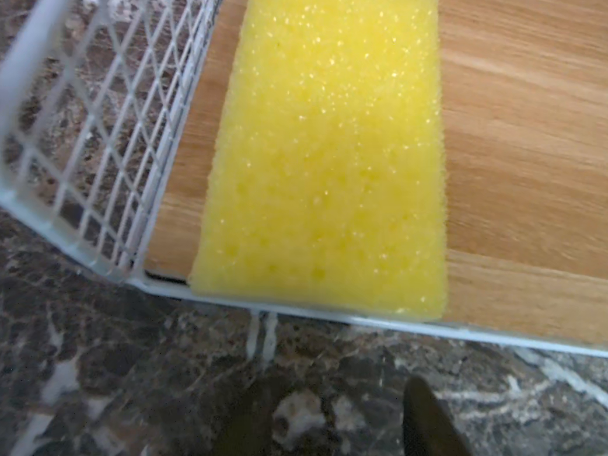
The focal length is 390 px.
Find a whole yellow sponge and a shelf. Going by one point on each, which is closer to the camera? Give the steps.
Whole yellow sponge: pixel (324, 127), depth ≈ 11.9 cm
Shelf: pixel (46, 18), depth ≈ 5.5 cm
Comparison: 5.5 < 11.9
Answer: shelf
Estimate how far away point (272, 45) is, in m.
0.127
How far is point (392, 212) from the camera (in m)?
0.115
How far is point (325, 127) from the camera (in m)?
0.119
